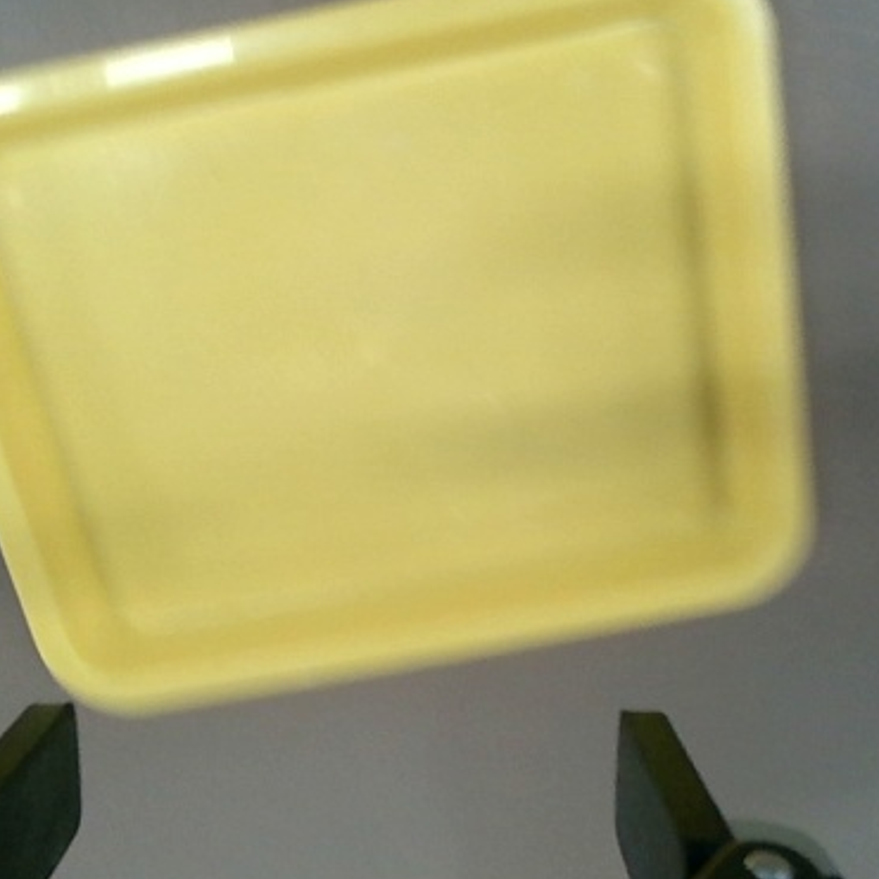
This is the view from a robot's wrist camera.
what is distance of the yellow tray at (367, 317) to the camera
Give it in m.
Answer:
Around 0.384 m
